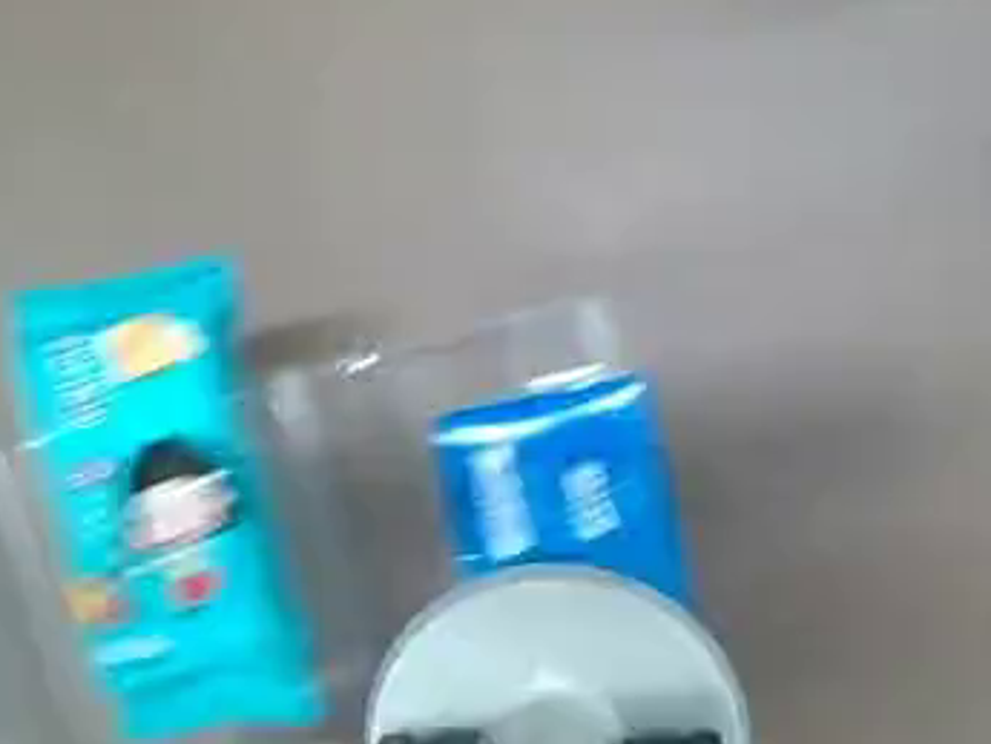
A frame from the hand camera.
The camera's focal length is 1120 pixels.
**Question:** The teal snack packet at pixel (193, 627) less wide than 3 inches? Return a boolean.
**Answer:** true

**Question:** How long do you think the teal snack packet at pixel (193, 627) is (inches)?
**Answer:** 4.7 inches

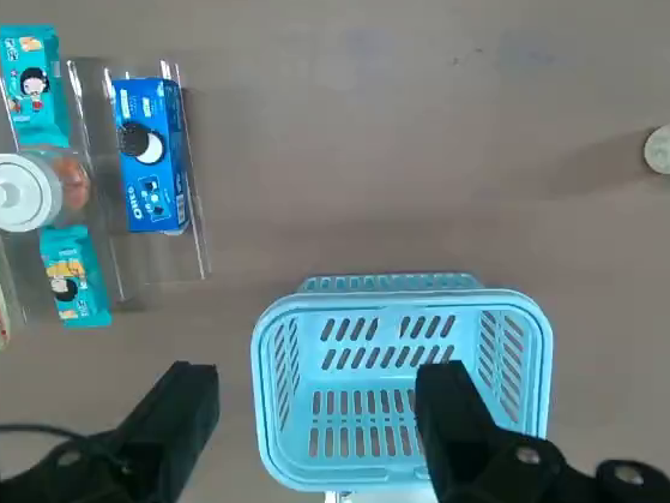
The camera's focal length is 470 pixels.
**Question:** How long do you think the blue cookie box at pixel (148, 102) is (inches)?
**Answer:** 6.9 inches

